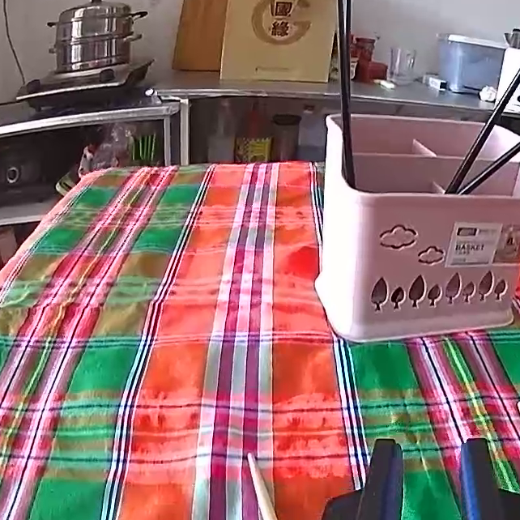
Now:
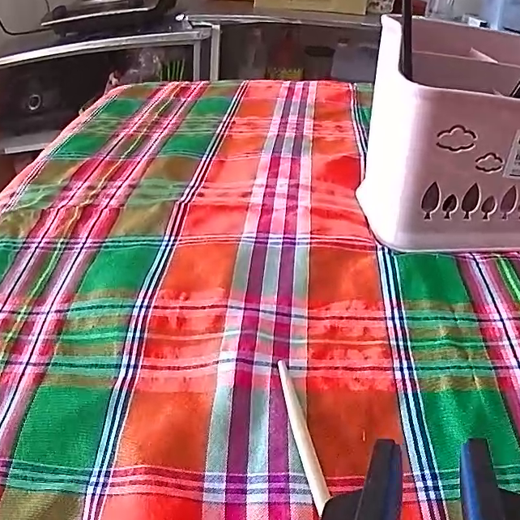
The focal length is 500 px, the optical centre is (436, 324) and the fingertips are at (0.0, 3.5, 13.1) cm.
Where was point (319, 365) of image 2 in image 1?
[284, 456]
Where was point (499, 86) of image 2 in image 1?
[439, 178]
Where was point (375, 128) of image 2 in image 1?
[327, 225]
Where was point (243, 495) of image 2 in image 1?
out of view
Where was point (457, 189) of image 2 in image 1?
[403, 282]
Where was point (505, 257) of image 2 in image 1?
[452, 339]
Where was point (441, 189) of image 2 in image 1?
[388, 283]
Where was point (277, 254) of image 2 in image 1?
[243, 352]
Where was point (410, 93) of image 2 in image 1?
[352, 199]
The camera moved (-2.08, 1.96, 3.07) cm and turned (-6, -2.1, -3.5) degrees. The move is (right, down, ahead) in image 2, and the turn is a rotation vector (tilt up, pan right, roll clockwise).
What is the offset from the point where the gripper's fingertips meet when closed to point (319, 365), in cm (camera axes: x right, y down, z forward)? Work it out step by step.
In image 1: (284, 456)
Lens distortion: too large to triangulate
Depth: about 23.3 cm
Right of the camera: about -5.6 cm
Down from the camera: about 2.0 cm
Offset = (right, down, depth) - fingertips = (-5.6, 2.0, 23.3) - (0.0, 3.5, 13.1) = (-5.6, -1.5, 10.2) cm
Is that point where the fingertips would close? no
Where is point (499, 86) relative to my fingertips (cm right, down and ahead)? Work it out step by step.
In image 1: (439, 178)
Lens distortion: too large to triangulate
Depth: about 30.9 cm
Right of the camera: about 4.3 cm
Down from the camera: about -16.2 cm
Offset = (right, down, depth) - fingertips = (4.3, -16.2, 30.9) - (0.0, 3.5, 13.1) = (4.3, -19.7, 17.8) cm
Is that point where the fingertips would close? no
